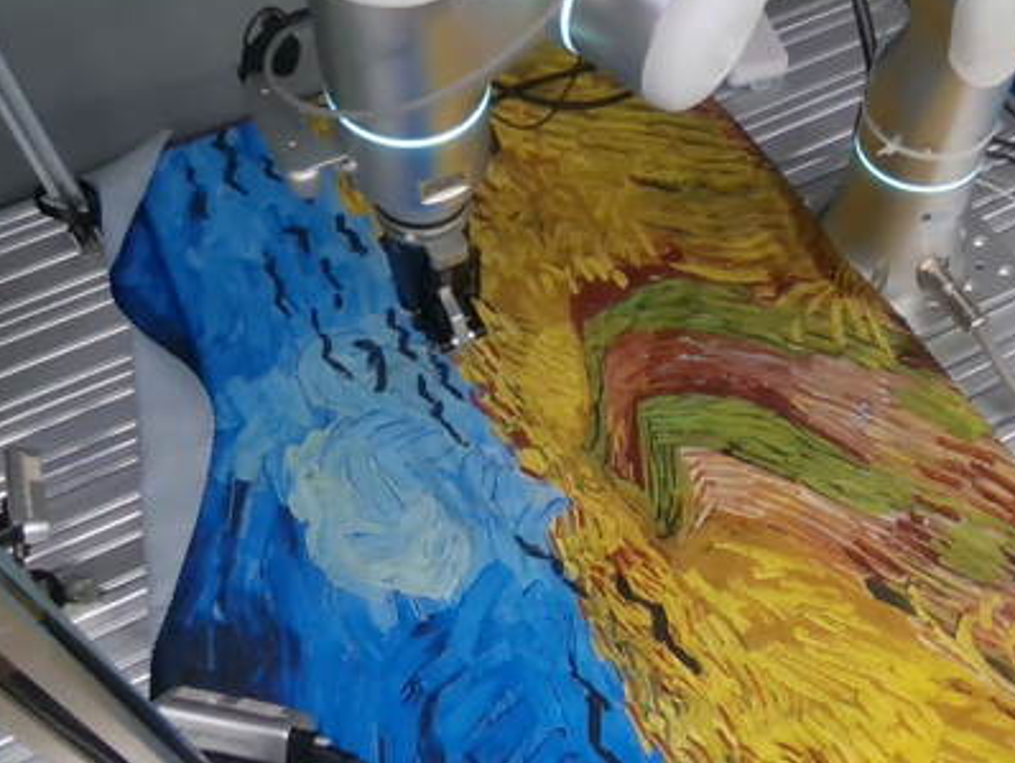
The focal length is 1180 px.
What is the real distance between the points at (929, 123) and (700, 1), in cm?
45.6
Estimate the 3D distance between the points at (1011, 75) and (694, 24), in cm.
47.5
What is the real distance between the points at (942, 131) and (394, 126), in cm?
55.2
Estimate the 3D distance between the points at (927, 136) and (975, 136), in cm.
4.5
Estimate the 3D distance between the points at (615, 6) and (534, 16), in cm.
4.9
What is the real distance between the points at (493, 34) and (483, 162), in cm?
11.5
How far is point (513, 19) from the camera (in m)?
0.664
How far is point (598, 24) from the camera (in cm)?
66.7
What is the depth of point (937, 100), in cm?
101.2
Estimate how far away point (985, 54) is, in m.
0.957
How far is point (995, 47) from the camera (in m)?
0.952
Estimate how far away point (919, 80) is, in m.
1.007
